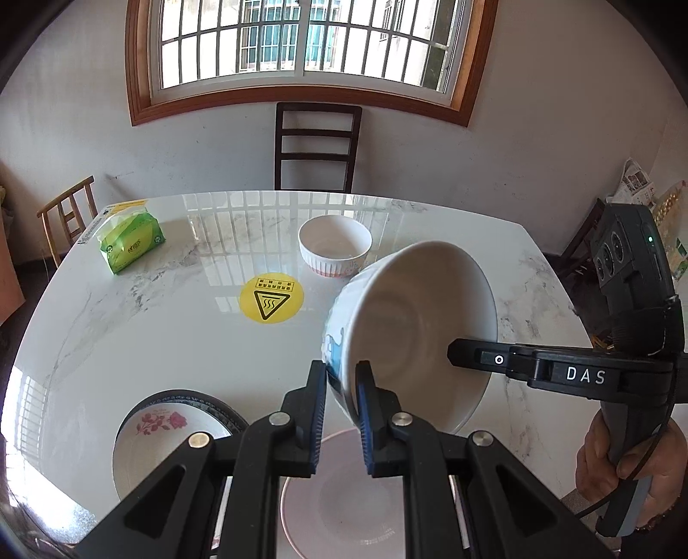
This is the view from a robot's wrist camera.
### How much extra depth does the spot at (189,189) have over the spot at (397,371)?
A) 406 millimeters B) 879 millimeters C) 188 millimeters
B

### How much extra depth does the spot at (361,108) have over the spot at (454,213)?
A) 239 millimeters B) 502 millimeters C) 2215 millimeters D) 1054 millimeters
A

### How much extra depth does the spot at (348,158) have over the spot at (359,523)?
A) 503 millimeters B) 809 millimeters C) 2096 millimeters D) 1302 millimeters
B

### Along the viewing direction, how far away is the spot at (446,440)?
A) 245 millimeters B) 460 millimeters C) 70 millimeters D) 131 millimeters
C

